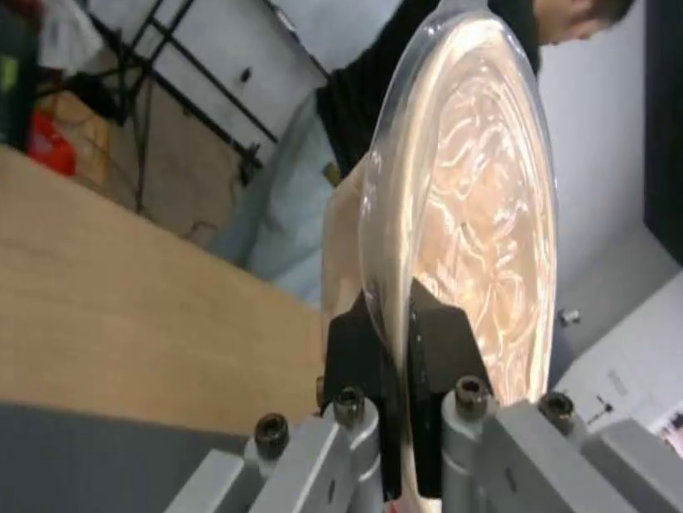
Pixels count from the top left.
Q1. Is the surface at 85,451 in excess of 200 mm from the lens? (yes/no)
A1. Yes

Q2. Give the range difference of the surface at 299,261 relative to the surface at 400,287. Use millimeters.
A2. 942 mm

Q3. From the camera, how far is the surface at 543,350? Use millimeters.
A3. 202 mm

Q4. Of the surface at 142,316 and the surface at 271,229, which sits deeper in the scene?
A4. The surface at 271,229

Q5. Taking depth into account, what's the distance between the surface at 271,229 and the surface at 543,350? Use millimeters.
A5. 902 mm

Q6. Depth reading at the surface at 193,379? Use millimeters.
A6. 497 mm

Q7. What is the direct line distance between the surface at 142,316 and the surface at 85,451? Use millimeters.
A7. 146 mm

Q8. I want to know how far the surface at 299,261 is from the surface at 193,379. Use millimeters.
A8. 581 mm

